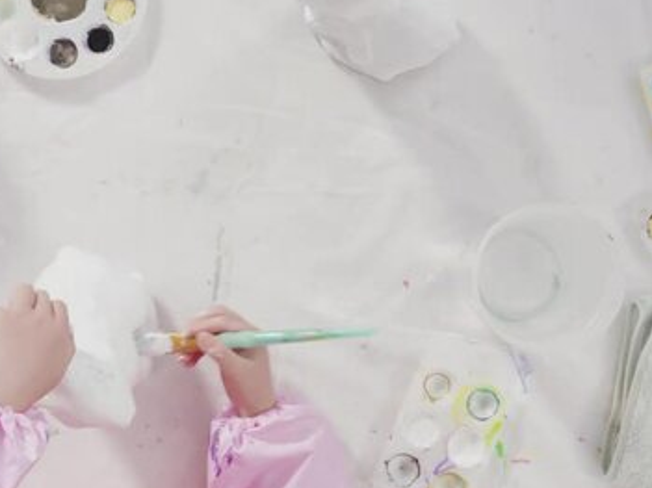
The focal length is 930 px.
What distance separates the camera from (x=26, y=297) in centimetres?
62

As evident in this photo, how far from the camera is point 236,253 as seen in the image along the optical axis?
2.43ft

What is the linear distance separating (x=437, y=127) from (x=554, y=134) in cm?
9

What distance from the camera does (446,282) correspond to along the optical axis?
0.75 meters

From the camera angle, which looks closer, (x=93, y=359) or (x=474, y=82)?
(x=93, y=359)

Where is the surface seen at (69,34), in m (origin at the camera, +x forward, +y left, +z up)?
(0.73, 0.20, 0.17)

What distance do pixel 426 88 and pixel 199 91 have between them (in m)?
0.18

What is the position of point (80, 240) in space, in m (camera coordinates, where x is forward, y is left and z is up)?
(0.74, 0.20, 0.00)

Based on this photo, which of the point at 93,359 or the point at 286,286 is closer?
the point at 93,359

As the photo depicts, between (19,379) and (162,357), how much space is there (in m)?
0.15

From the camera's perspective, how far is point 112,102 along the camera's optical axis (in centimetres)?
74

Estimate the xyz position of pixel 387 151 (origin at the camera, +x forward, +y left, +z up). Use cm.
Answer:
(75, -5, 7)

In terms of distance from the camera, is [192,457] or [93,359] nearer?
[93,359]

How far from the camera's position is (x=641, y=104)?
76cm

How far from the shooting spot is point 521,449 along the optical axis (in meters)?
0.74

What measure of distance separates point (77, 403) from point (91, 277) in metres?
0.09

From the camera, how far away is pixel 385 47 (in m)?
0.68

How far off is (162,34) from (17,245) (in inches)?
8.2

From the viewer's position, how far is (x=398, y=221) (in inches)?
29.4

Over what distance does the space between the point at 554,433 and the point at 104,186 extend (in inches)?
16.0

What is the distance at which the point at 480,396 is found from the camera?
2.41 ft
